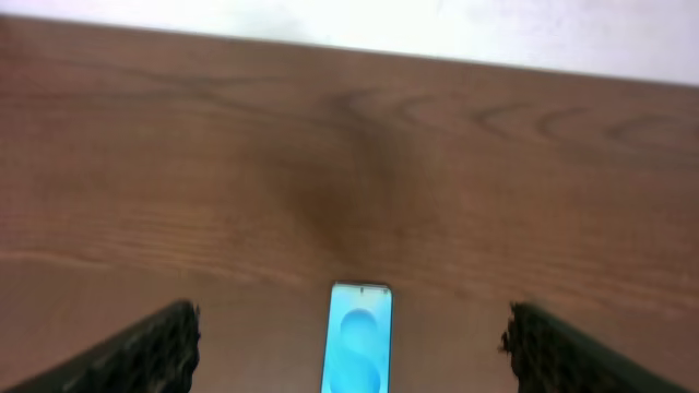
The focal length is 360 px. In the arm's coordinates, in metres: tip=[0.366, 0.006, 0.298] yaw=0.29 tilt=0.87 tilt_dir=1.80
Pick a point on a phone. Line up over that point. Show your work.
Phone: pixel (357, 342)
Where the gripper would land: (329, 344)
Gap right in the image ≈ 0.029 m
Gap up in the image ≈ 0.003 m
Image right, in the arm's axes = (cos(yaw), sin(yaw)) = (cos(0.29), sin(0.29)) = (0.958, 0.286)
Image up, in the arm's axes = (-sin(yaw), cos(yaw)) = (-0.286, 0.958)
Move = gap right × image right + gap up × image up = 0.029 × (0.958, 0.286) + 0.003 × (-0.286, 0.958) = (0.027, 0.011) m
Target = tip + move = (0.366, 0.006) + (0.027, 0.011) = (0.393, 0.017) m
Distance to move = √(0.027² + 0.011²) = 0.029 m
Lined up before the move (within 0.02 m)? 0.029 ≥ 0.02, so no
